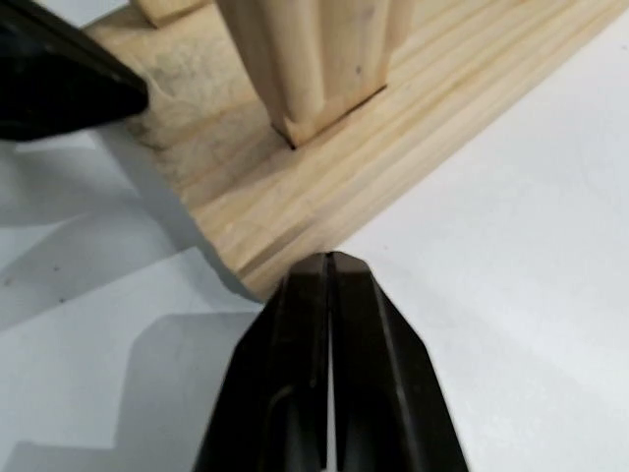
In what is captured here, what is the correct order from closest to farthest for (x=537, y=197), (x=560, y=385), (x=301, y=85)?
1. (x=301, y=85)
2. (x=560, y=385)
3. (x=537, y=197)

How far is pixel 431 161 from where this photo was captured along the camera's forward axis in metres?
0.117

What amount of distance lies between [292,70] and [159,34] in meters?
0.102

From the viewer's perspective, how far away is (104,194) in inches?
5.00

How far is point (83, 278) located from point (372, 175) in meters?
0.112

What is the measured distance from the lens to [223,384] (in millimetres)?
58

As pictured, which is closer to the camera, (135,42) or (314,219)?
(314,219)

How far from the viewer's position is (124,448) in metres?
0.087

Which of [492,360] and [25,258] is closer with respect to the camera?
[492,360]

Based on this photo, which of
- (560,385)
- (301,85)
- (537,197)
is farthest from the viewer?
(537,197)

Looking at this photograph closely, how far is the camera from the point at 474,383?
0.292 feet

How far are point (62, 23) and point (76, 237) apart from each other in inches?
2.89

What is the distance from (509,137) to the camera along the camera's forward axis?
12.5 cm

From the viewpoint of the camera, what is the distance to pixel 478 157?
0.122m

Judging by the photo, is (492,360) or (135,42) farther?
(135,42)

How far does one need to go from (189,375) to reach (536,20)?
182mm

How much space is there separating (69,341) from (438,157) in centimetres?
15.0

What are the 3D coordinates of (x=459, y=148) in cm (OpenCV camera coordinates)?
(5.9, -4.3, 12.6)

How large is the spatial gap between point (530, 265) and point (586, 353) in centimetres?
3.0

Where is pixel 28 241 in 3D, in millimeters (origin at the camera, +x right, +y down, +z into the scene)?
(-116, -4, 119)

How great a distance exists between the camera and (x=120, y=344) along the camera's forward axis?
0.328 feet

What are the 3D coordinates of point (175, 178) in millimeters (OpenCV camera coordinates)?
(-46, -23, 95)

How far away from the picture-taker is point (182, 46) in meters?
0.118
